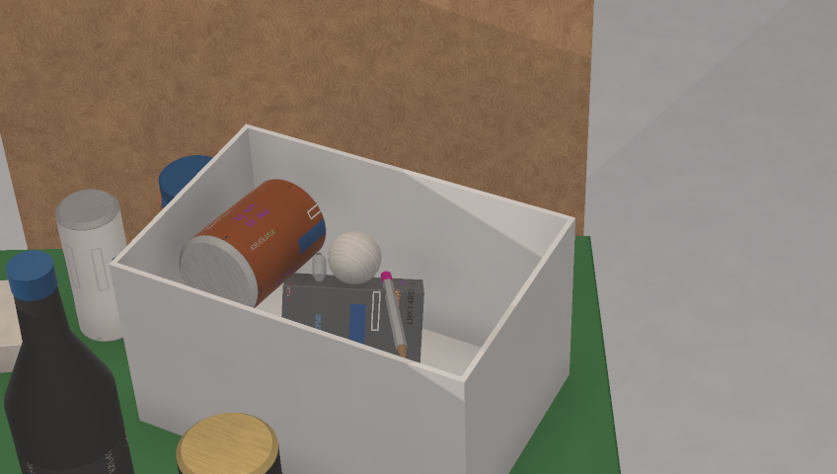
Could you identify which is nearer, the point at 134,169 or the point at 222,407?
the point at 222,407

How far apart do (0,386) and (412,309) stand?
1.214 feet

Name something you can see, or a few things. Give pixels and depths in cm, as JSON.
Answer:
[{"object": "pencil", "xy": [394, 314], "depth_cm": 127.1}]

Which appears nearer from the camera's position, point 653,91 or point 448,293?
point 448,293

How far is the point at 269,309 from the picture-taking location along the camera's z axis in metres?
1.456

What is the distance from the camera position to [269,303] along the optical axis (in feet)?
4.795

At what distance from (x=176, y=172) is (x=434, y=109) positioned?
315 millimetres

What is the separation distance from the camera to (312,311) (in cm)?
129.6

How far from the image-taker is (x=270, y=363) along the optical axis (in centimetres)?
123.2

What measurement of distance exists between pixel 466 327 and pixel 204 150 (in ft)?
1.285

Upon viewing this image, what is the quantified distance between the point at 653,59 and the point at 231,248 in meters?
2.110

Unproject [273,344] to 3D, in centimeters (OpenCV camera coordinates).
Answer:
(-10.7, 7.9, 121.6)

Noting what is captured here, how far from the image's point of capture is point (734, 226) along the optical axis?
2.849 m

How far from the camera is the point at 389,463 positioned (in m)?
1.237

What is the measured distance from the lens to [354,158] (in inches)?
52.95

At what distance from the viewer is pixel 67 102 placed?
161.3 cm

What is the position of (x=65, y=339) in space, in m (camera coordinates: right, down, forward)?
(-0.232, 0.067, 1.082)

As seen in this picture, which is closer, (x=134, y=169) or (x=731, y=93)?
(x=134, y=169)
